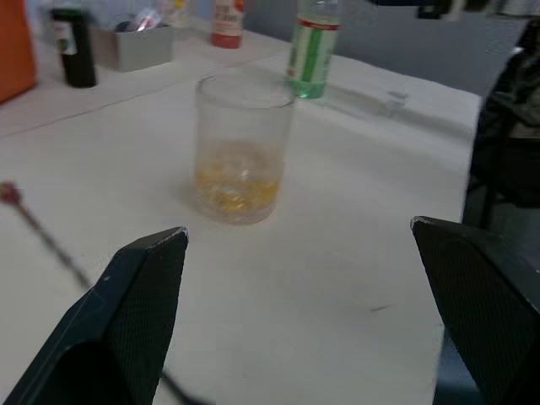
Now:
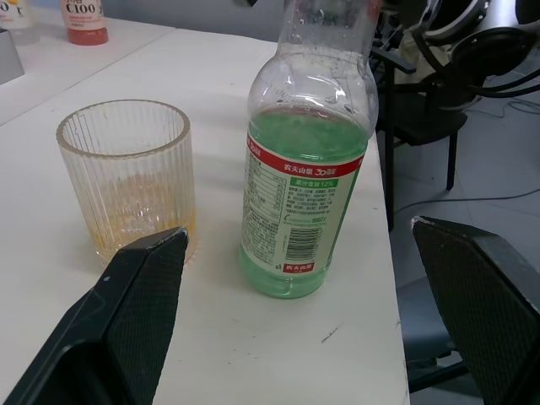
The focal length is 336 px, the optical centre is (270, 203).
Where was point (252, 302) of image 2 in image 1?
[309, 265]
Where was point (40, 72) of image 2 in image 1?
[183, 62]
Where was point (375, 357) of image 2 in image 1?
[410, 342]
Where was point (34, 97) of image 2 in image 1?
[174, 78]
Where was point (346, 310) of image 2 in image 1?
[393, 297]
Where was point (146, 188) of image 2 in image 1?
[249, 142]
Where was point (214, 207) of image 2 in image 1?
[296, 187]
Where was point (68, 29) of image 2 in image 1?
[212, 33]
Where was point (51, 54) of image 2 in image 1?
[194, 50]
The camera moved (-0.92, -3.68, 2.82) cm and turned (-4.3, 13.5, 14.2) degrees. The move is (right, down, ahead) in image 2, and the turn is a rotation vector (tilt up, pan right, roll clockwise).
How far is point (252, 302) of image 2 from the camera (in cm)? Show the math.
Same point in image 1: (309, 265)
Lens distortion: small
Corrected for the turn = (309, 265) rotated by (4.3, -13.5, -14.2) degrees = (241, 238)
Parallax in y = 238 - 302 = -64 px
Pixels from centre = 238 - 203 = 35 px
Depth = (focal length · move down - pixels from centre · move ahead) / parallax = (336 · (-3.68) - 35 · 2.82) / (-64) = (-1236.48 - 98.7) / (-64) = -1335.18 / (-64) = 20.9 cm
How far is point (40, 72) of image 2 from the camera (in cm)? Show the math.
Same point in image 1: (183, 62)
Lens distortion: small
Corrected for the turn = (183, 62) rotated by (4.3, -13.5, -14.2) degrees = (45, 54)
Parallax in y = 54 - 72 = -18 px
Pixels from centre = 54 - 203 = -149 px
Depth = (focal length · move down - pixels from centre · move ahead) / parallax = (336 · (-3.68) - (-149) · 2.82) / (-18) = (-1236.48 - (-420.18)) / (-18) = -816.3 / (-18) = 45.3 cm
